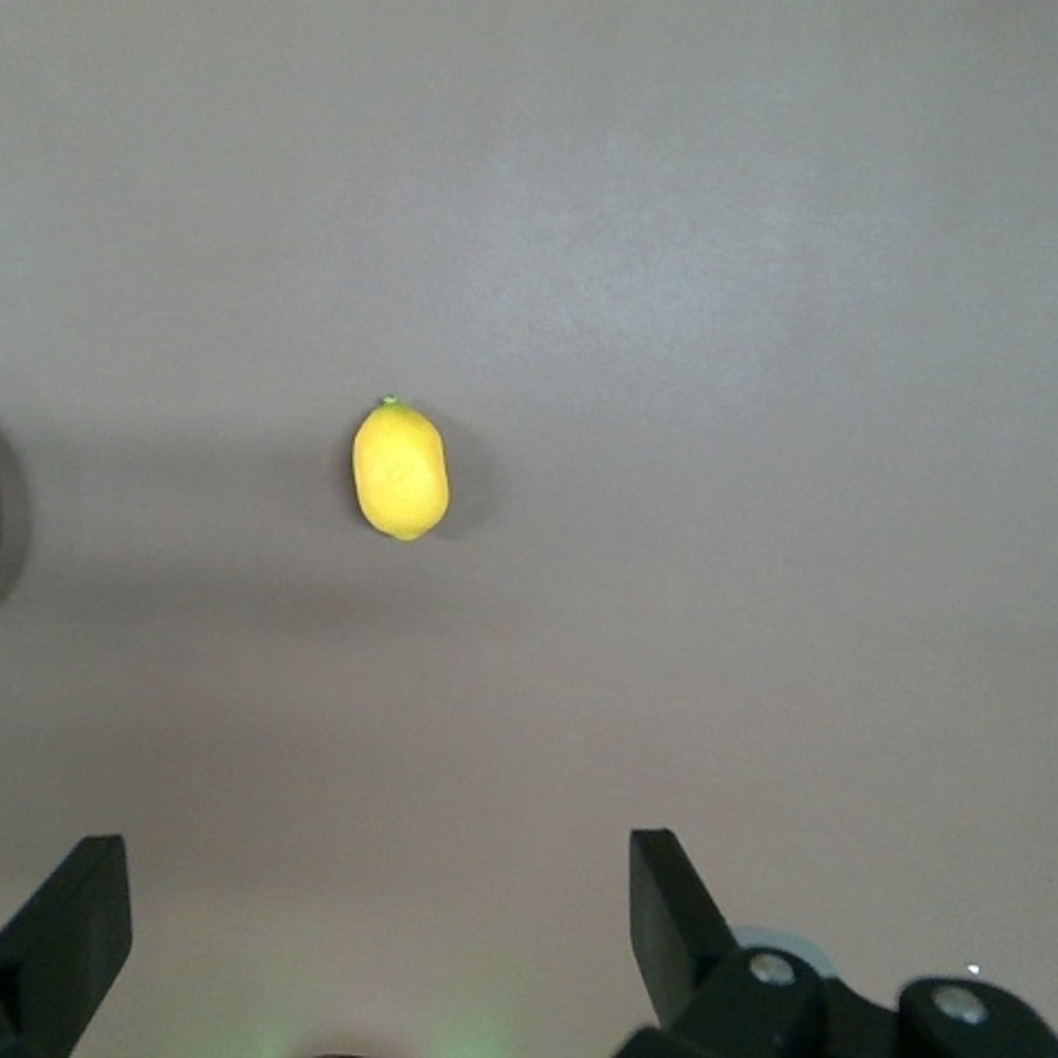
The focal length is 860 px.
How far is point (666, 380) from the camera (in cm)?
57.3
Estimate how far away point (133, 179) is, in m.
0.556
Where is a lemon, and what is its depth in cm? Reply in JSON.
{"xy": [400, 463], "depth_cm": 53.5}
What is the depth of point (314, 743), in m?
0.638
